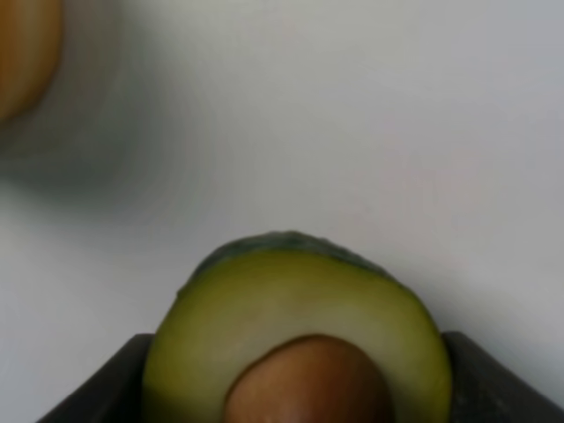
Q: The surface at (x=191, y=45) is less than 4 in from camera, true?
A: no
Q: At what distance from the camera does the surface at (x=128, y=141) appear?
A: about 140 mm
